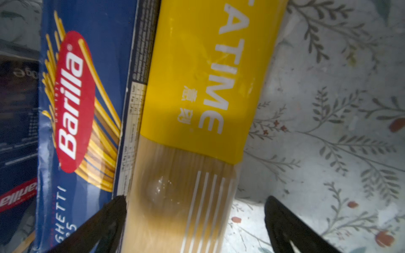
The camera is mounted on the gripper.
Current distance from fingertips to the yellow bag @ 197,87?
2.8 inches.
